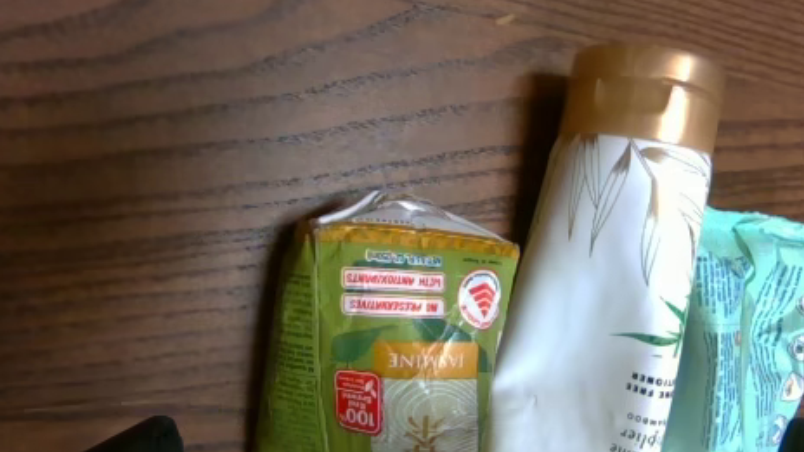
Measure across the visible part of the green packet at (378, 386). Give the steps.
Real span ≈ 5.7 cm
Endpoints: (268, 368), (487, 404)
Apparent span = √((487 - 268)² + (404 - 368)²) = 222 px
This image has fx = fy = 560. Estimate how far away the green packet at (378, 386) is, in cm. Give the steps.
Distance = focal length × real span / apparent span = 560 × 5.7 / 222 = 14.4 cm
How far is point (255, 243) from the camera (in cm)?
16.1
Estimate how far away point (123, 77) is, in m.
0.15
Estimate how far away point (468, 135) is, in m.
0.19
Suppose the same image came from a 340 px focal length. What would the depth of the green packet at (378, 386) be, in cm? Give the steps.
Distance = focal length × real span / apparent span = 340 × 5.7 / 222 = 8.7 cm
